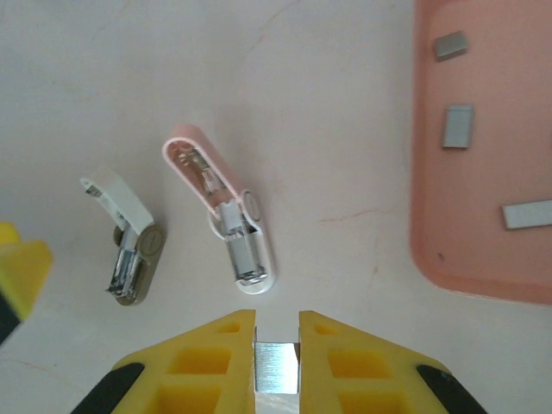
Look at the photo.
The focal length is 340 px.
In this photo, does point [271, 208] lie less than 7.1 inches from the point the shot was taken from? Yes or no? no
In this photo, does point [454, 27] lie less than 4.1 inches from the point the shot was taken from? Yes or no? no
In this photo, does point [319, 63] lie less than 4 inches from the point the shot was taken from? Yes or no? no
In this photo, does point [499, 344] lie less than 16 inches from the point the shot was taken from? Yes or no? yes
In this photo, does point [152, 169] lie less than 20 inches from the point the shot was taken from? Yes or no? yes
